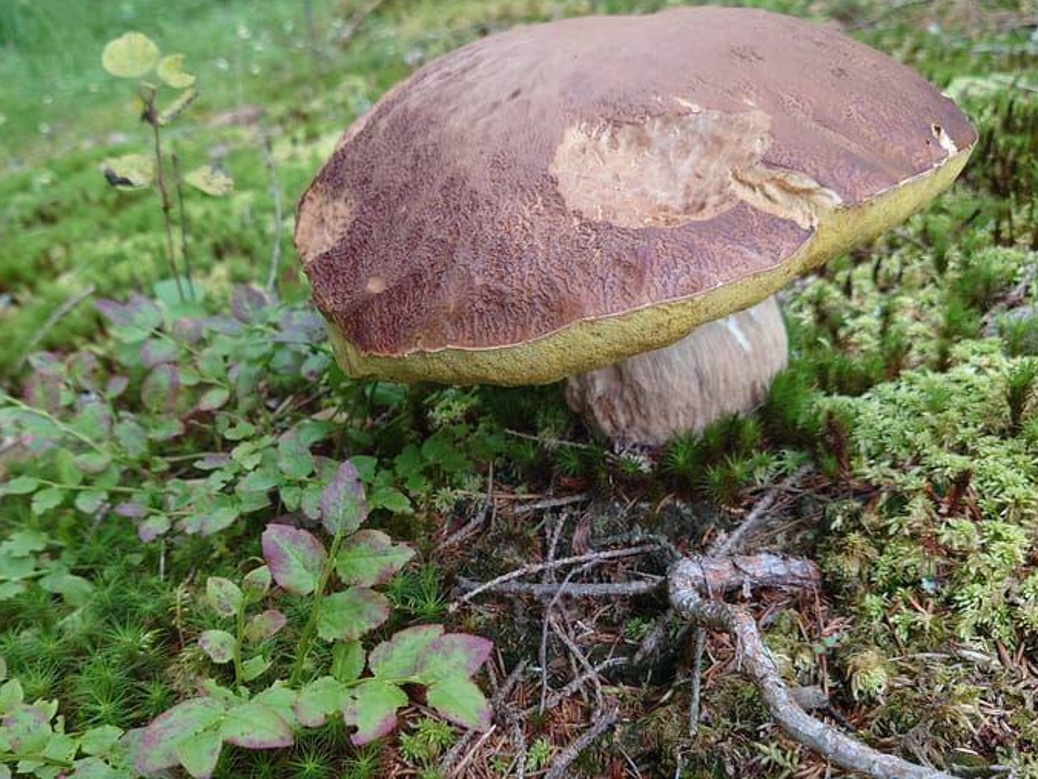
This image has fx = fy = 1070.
Question: Let me know the depth of the dead wood piece located at (759, 573).
Answer: Roughly 32.6 centimetres from the viewpoint.

Question: how about pixel (719, 254), is it farther than 20 centimetres from the camera
(Y/N)
Answer: Y

Question: Hey, which is nearer the camera, the sapling located at (158, 116) or the mushroom cap located at (608, 186)?
Answer: Going with the mushroom cap.

Question: Please estimate how far the mushroom cap located at (608, 186) lies from pixel (923, 701).
Answer: Just about 16.0 centimetres.

Question: closest to cam between pixel (923, 701) and pixel (788, 509)?
Answer: Pixel (923, 701), by the look of it.

Question: From this vantage point, how far off is pixel (502, 254)?
Answer: About 27.3 centimetres from the camera.

